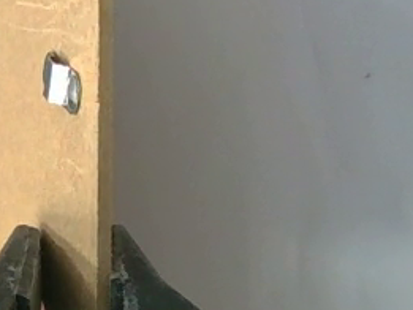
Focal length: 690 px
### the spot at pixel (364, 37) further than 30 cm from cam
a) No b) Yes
a) No

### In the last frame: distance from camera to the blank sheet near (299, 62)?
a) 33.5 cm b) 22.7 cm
b) 22.7 cm

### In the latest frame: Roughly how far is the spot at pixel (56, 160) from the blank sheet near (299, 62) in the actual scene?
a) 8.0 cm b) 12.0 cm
b) 12.0 cm

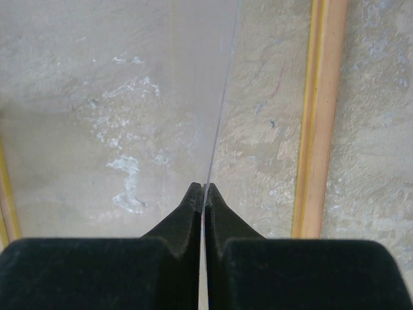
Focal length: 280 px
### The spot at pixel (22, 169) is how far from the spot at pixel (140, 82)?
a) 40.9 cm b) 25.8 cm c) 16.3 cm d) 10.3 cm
c) 16.3 cm

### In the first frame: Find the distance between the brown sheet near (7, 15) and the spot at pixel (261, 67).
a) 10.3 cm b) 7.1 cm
a) 10.3 cm

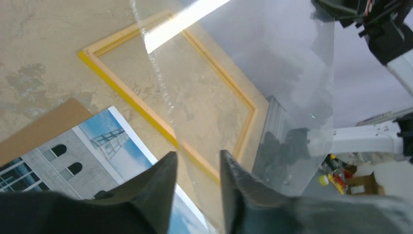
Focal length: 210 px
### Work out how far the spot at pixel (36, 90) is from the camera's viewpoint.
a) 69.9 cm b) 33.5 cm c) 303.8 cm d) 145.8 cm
b) 33.5 cm

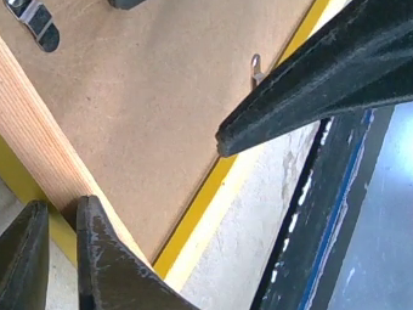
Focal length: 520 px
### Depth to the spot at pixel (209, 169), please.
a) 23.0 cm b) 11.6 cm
a) 23.0 cm

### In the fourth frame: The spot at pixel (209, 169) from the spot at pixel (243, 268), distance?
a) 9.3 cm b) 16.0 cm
a) 9.3 cm

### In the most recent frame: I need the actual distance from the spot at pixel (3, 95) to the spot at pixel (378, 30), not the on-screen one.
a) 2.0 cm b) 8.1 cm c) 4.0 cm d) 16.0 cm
b) 8.1 cm

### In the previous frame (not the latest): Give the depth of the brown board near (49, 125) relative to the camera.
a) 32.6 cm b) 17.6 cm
a) 32.6 cm

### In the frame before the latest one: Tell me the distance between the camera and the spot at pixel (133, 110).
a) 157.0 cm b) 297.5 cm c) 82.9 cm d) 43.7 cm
d) 43.7 cm

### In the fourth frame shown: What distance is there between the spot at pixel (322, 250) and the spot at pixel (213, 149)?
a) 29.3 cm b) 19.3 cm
b) 19.3 cm

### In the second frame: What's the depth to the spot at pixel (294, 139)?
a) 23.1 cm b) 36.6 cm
a) 23.1 cm

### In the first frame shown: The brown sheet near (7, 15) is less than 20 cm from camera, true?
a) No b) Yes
b) Yes

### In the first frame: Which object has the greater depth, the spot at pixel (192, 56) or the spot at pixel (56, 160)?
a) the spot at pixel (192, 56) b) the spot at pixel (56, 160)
a) the spot at pixel (192, 56)

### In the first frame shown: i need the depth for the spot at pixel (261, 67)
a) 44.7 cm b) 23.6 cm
b) 23.6 cm

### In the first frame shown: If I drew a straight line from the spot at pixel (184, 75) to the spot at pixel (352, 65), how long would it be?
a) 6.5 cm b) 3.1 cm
a) 6.5 cm

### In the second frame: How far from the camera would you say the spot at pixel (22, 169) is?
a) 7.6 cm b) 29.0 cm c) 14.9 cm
b) 29.0 cm

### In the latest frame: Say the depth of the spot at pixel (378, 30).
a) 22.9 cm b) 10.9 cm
b) 10.9 cm

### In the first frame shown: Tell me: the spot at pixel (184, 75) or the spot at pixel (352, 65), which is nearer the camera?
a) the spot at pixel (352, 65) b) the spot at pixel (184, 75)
a) the spot at pixel (352, 65)

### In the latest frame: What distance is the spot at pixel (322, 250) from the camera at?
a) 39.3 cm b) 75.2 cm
a) 39.3 cm

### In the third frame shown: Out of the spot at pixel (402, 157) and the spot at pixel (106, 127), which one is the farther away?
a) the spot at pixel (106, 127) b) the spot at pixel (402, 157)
b) the spot at pixel (402, 157)

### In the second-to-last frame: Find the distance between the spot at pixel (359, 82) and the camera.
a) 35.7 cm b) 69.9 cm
b) 69.9 cm

